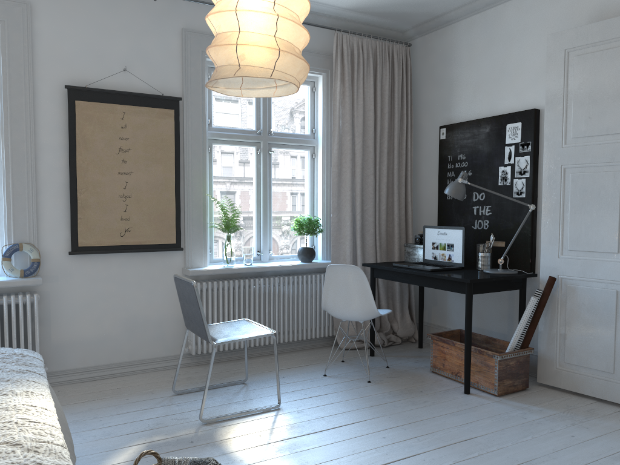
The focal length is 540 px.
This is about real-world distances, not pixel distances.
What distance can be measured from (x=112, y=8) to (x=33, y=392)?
2911mm

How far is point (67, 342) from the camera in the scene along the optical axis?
3.71 m

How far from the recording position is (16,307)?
3537 millimetres

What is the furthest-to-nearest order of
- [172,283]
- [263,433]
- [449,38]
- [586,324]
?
[449,38] → [172,283] → [586,324] → [263,433]

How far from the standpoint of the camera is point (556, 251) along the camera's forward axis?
3537 millimetres

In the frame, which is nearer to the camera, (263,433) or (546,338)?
(263,433)

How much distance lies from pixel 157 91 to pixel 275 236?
4.90 ft

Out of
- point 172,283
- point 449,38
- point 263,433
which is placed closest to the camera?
point 263,433

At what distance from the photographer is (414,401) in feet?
11.0

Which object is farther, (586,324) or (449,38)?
(449,38)

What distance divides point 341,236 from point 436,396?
160 centimetres

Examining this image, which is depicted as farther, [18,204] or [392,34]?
[392,34]

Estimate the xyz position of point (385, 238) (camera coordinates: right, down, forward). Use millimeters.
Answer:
(666, -31, 4707)

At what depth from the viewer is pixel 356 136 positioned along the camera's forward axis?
450 centimetres

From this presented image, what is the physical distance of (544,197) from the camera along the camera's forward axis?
11.8 ft

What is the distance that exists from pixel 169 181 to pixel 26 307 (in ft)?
4.20

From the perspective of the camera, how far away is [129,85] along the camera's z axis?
12.5 ft

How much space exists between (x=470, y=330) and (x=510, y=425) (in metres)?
0.66

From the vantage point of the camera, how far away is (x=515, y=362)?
11.5ft

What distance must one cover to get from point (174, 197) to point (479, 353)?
2.42 metres

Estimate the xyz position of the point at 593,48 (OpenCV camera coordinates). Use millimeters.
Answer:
(1751, -1195, 3314)

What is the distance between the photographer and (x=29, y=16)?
3.46 metres

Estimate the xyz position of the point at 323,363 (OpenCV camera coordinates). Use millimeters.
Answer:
(106, 944, 4182)
